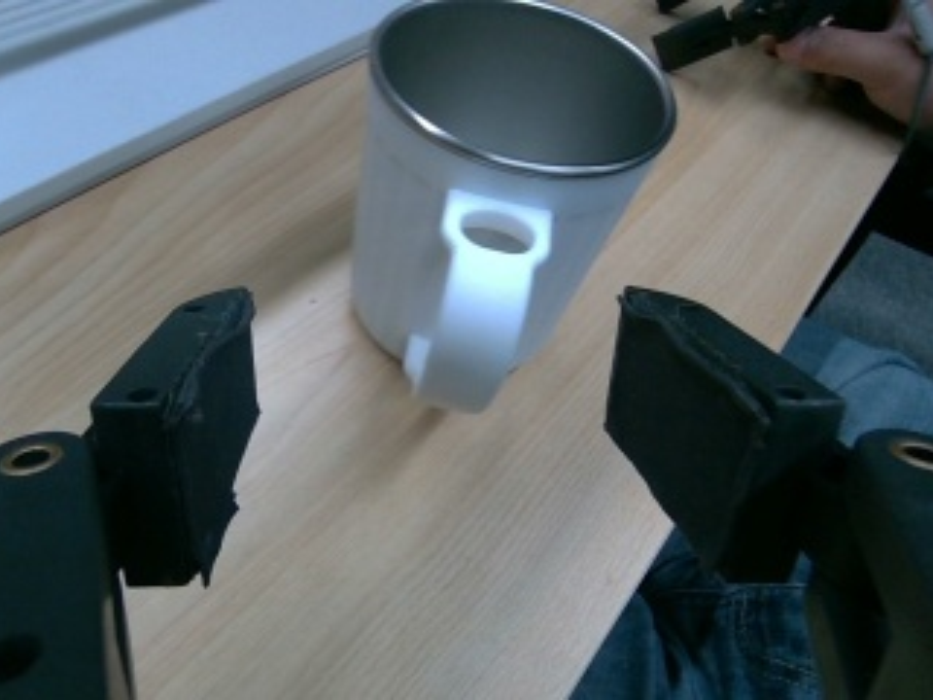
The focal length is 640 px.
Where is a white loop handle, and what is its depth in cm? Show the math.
Position in the image: (497, 231)
Edge pixels: (448, 407), (504, 202)
Size in pixels = sqrt((504 - 448)**2 + (407 - 202)**2) = 213 px
Actual size ~ 5.4 cm
Depth = focal length * actual size / size in pixels = 640 * 5.4 / 213 = 16.2 cm
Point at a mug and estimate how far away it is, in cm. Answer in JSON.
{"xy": [447, 240], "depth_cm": 15.4}
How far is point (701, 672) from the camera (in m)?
0.291
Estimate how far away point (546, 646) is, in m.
0.187
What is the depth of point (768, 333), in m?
0.271
